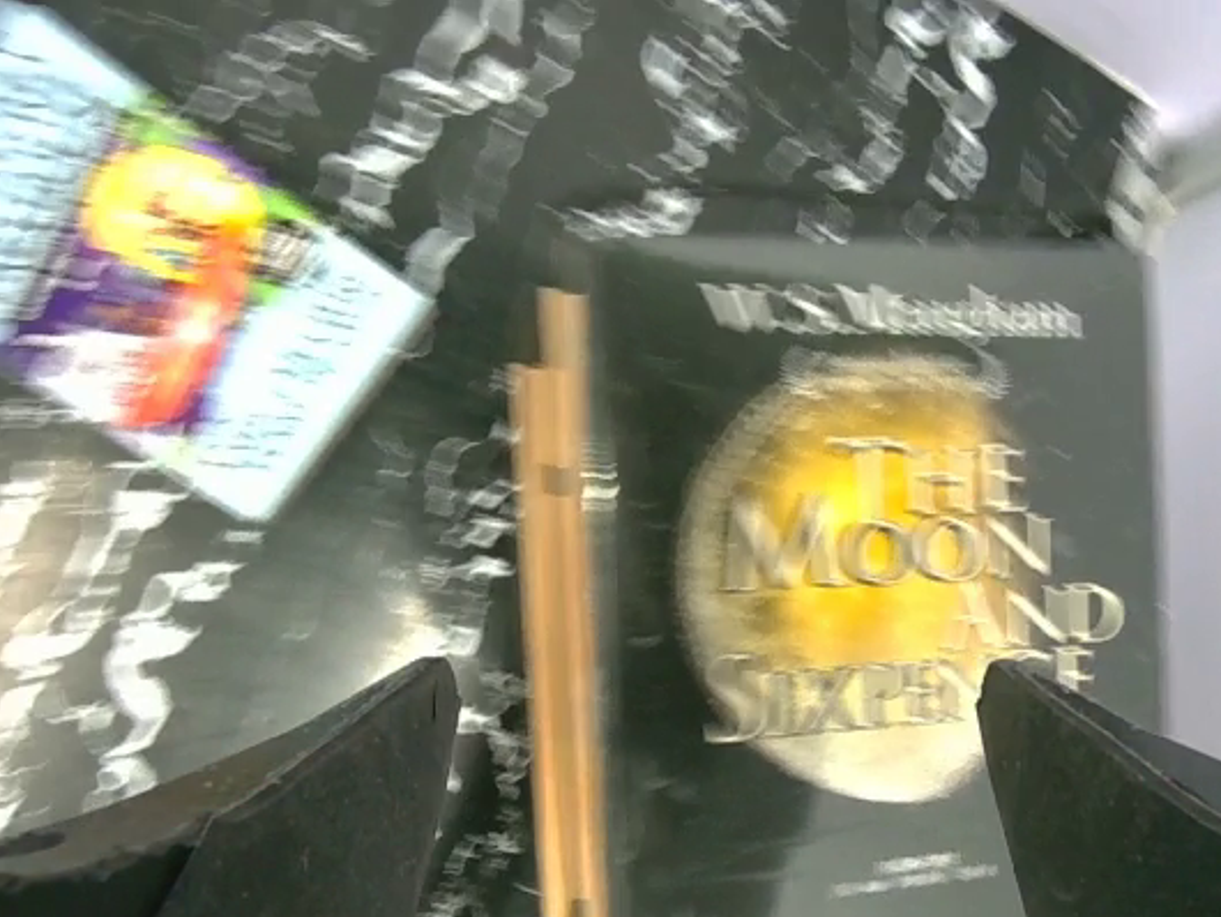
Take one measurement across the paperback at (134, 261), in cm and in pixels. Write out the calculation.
Physical size ~ 13.4 cm
Edges: (38, 391), (221, 145)
Size in the image = sqrt((221 - 38)**2 + (391 - 145)**2) = 307 px
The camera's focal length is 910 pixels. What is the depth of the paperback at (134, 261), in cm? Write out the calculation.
Distance = focal length * physical size / size in the image = 910 * 13.4 / 307 = 39.7 cm
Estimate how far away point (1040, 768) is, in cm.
12.0
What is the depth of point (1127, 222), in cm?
55.6
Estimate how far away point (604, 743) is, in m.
0.209
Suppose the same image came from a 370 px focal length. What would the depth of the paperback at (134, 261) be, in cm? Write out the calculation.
Distance = focal length * physical size / size in the image = 370 * 13.4 / 307 = 16.1 cm
